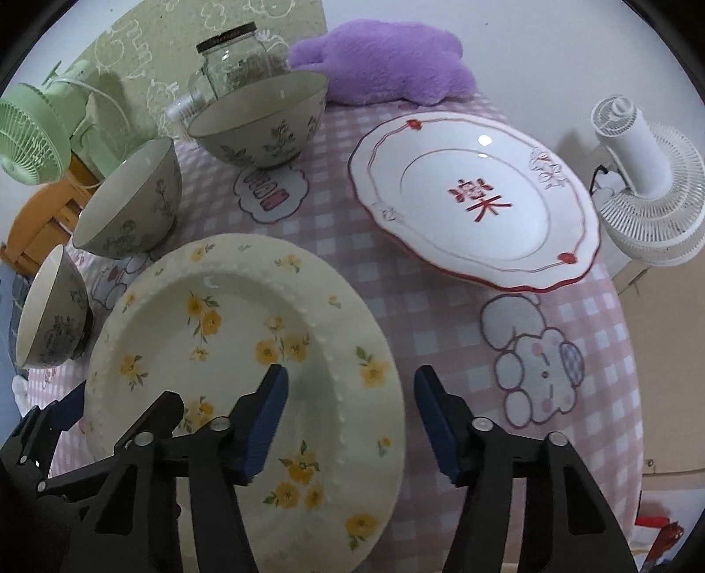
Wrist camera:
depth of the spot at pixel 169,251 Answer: The spot at pixel 169,251 appears at a camera distance of 0.195 m.
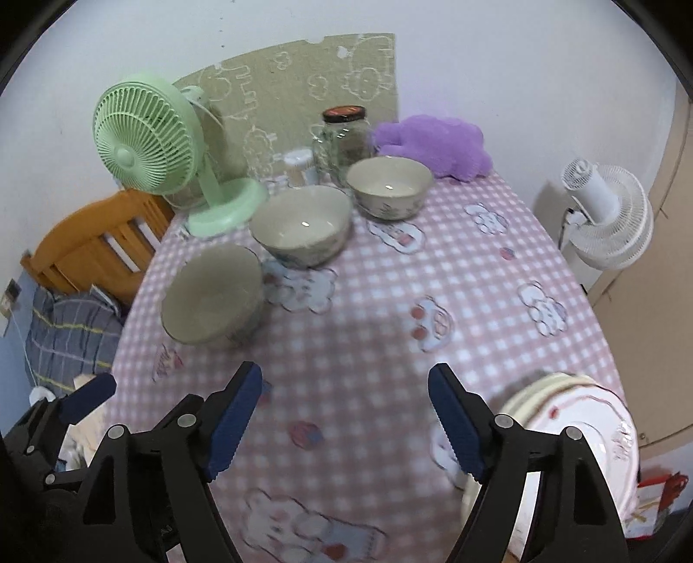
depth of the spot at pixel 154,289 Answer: The spot at pixel 154,289 appears at a camera distance of 0.363 m.
